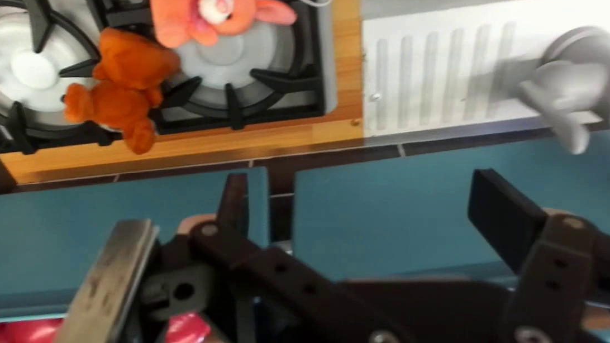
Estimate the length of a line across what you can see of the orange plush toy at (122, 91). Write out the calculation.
Physical size ~ 6.8 cm
Opposite edges: (105, 126), (148, 39)
Size in the image = sqrt((148 - 105)**2 + (126 - 39)**2) = 97 px
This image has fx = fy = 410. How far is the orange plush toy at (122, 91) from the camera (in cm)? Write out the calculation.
Depth = focal length * physical size / size in the image = 410 * 6.8 / 97 = 28.7 cm
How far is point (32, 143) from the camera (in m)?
0.337
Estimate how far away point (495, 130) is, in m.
0.350
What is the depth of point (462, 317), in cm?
8.2
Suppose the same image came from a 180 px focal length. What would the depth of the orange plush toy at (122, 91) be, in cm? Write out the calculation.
Depth = focal length * physical size / size in the image = 180 * 6.8 / 97 = 12.6 cm
